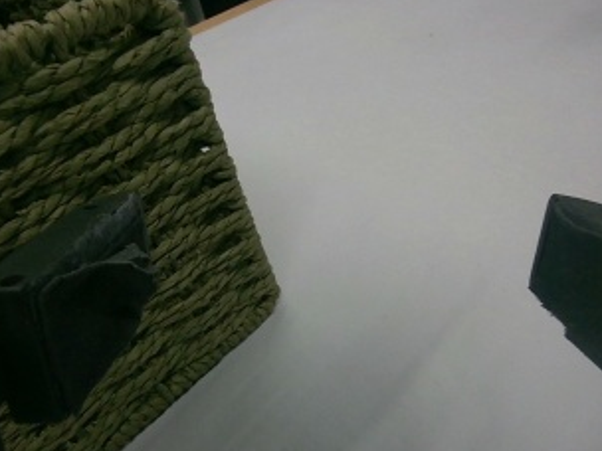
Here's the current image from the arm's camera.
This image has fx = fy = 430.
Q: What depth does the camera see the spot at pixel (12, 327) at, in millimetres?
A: Estimated at 63 mm.
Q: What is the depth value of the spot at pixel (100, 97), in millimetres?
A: Depth: 100 mm.
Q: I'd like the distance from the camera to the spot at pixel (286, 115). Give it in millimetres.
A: Roughly 290 mm from the viewpoint.
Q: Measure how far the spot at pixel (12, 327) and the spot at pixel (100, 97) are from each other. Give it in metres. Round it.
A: The distance is about 0.06 m.
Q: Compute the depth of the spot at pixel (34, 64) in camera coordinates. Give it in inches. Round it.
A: I'd say 3 in.
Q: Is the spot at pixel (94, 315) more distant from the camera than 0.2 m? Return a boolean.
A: False
